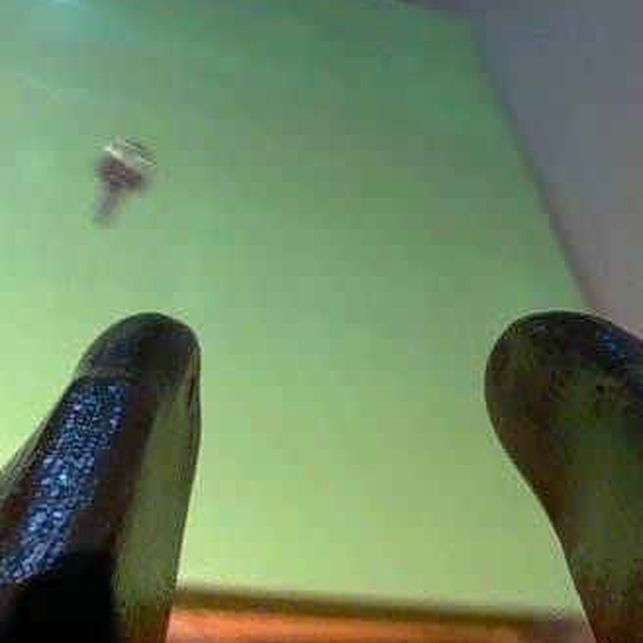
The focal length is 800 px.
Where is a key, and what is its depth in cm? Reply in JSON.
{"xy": [118, 177], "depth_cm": 41.7}
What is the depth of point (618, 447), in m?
0.076
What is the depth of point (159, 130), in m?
0.456
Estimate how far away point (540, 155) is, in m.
0.544
